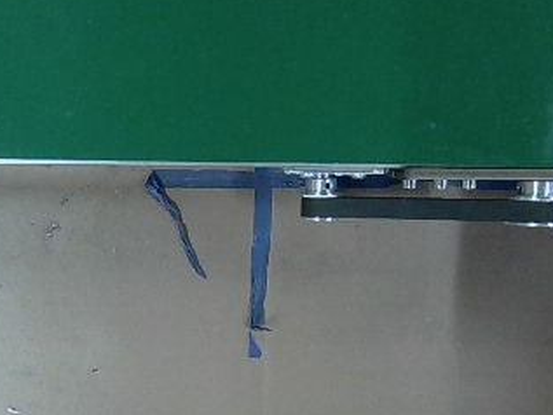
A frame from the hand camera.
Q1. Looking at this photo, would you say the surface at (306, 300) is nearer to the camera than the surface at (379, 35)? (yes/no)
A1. no

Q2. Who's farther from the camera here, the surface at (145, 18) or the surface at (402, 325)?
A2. the surface at (402, 325)

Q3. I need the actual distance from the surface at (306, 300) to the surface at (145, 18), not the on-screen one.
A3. 18.2cm

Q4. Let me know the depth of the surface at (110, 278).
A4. 44.9cm

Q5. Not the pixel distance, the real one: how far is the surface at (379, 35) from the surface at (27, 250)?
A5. 21.8cm

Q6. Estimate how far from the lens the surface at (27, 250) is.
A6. 44.2cm

